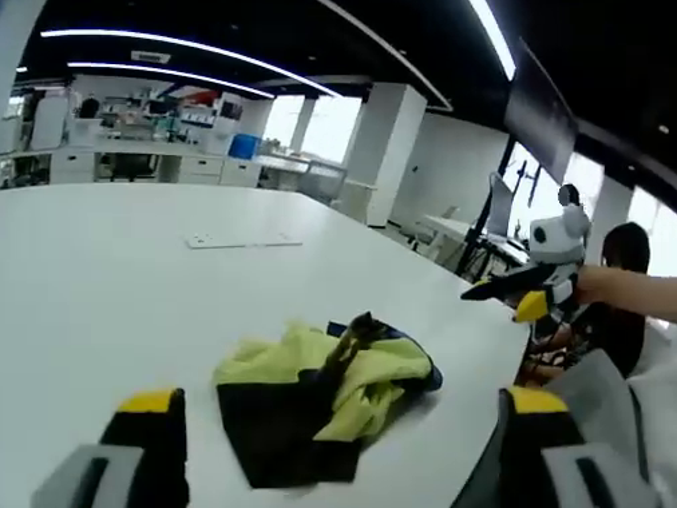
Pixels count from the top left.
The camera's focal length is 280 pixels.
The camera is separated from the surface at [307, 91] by 6.01 meters.
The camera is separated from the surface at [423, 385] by 0.29 meters.
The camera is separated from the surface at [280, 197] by 1.19 meters.
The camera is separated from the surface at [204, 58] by 4.49 meters.
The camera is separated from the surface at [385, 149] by 4.31 meters.
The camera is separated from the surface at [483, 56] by 2.52 meters.
